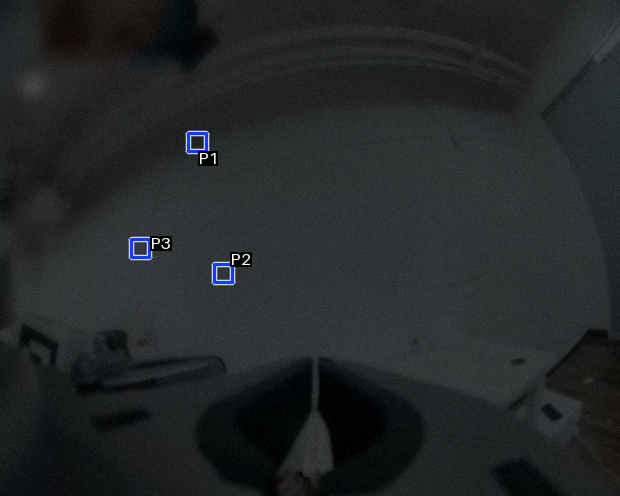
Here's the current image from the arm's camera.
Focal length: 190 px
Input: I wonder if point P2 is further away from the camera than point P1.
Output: No
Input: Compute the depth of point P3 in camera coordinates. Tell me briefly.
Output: Point P3 appears at a camera distance of 120.4 cm.
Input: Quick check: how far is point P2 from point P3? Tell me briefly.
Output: From point P2 to point P3 it is 86.4 cm.
